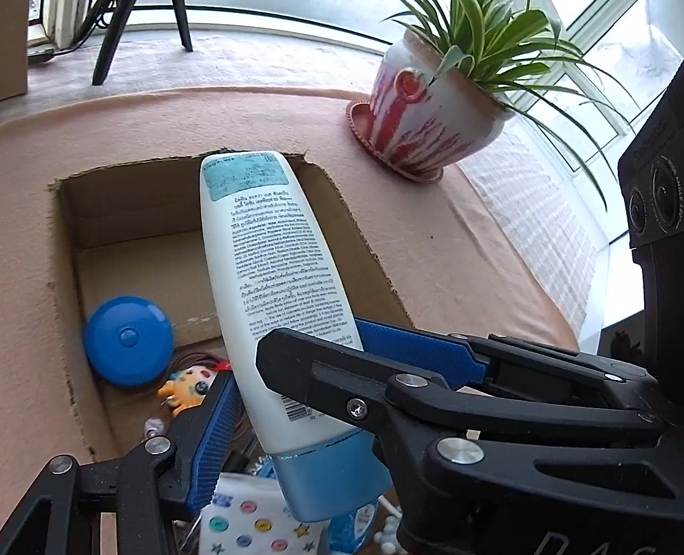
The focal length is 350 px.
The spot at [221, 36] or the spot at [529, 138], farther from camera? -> The spot at [529, 138], I'd say.
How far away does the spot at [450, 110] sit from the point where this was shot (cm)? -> I'd say 30.1 centimeters.
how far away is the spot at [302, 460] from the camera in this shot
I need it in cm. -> Estimated at 9.5 centimeters.
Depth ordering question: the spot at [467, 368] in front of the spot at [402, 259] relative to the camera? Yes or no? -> yes
